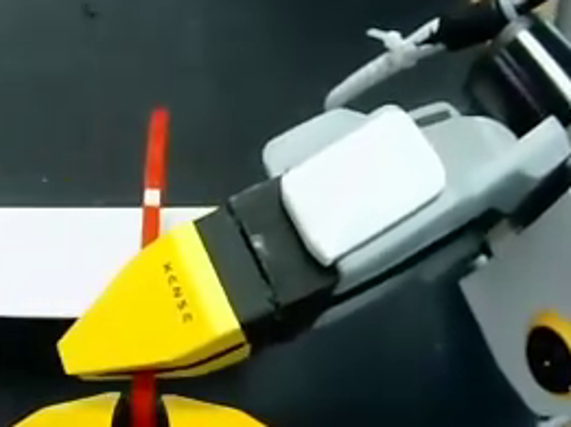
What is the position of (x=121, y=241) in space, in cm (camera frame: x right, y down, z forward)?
(-8.9, 1.6, 24.2)

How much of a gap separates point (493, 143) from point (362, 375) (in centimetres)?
33.8

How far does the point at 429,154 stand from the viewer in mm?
88

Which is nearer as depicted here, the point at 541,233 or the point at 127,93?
the point at 541,233

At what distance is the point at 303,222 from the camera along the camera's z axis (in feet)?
0.297

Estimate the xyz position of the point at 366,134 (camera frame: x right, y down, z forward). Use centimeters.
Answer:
(1.7, -1.5, 9.1)

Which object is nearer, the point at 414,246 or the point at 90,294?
the point at 414,246

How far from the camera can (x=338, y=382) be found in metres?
0.388

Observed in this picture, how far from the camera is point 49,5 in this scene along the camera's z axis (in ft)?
1.181

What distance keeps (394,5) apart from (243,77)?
23.1 centimetres

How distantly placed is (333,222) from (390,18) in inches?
18.86

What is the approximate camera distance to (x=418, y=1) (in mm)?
523

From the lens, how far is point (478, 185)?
9.1 centimetres

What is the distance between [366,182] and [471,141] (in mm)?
32

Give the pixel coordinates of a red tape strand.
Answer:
(156, 171)

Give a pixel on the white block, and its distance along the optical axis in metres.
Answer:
(40,261), 0.223 metres

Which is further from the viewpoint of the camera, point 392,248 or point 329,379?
point 329,379

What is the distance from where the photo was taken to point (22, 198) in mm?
322

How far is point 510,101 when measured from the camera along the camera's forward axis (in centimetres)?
12.3
